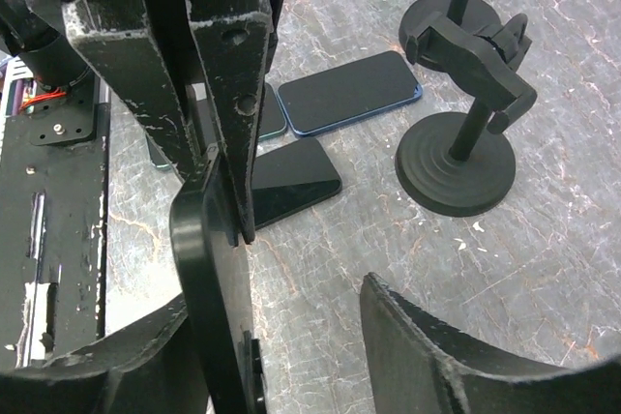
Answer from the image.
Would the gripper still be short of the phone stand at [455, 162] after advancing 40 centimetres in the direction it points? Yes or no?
No
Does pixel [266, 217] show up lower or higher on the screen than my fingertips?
Higher
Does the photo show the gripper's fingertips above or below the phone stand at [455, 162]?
Below
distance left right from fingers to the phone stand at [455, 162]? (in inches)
Right: 6.0 inches
